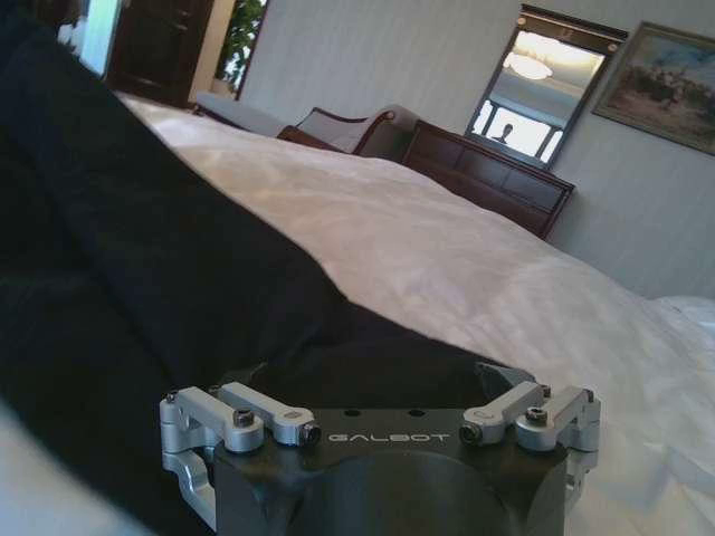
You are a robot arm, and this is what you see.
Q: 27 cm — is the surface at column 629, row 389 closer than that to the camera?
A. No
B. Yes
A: A
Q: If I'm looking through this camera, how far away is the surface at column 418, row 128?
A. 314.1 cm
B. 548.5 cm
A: A
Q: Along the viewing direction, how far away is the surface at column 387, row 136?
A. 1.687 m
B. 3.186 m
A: B
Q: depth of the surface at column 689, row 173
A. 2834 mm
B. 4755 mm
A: A
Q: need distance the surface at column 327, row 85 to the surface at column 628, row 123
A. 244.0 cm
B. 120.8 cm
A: A
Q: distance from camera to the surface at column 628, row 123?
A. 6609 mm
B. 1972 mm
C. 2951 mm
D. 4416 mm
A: C
